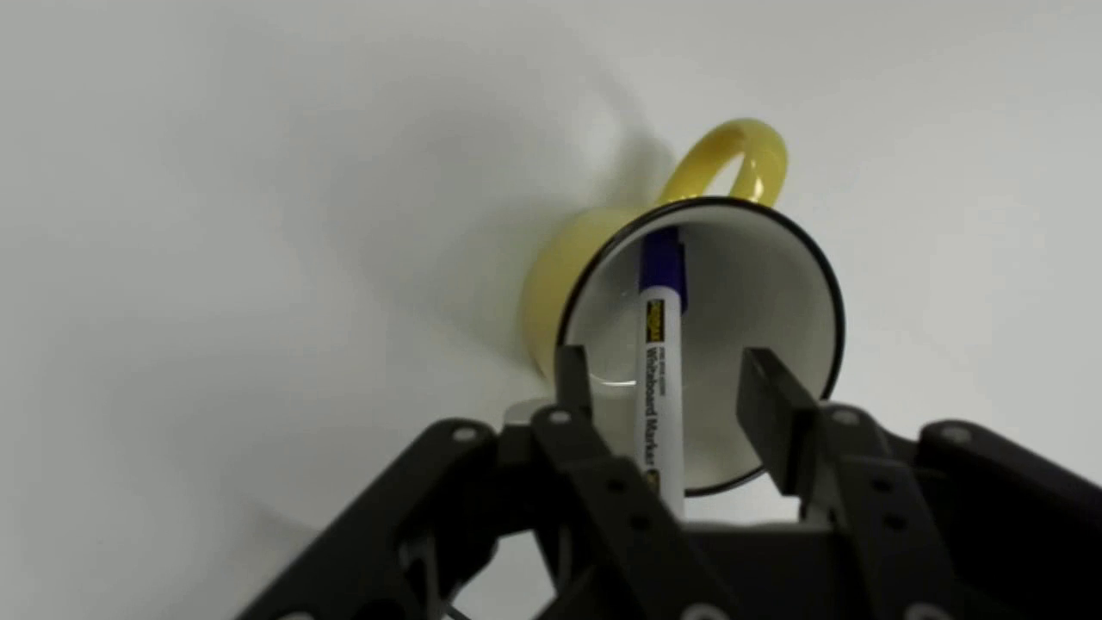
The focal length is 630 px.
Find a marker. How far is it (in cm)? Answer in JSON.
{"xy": [659, 304], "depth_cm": 20.2}
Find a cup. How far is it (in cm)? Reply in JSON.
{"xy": [763, 295], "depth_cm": 22.7}
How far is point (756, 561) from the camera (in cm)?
9.0
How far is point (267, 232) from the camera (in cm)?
24.0
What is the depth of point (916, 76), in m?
0.29
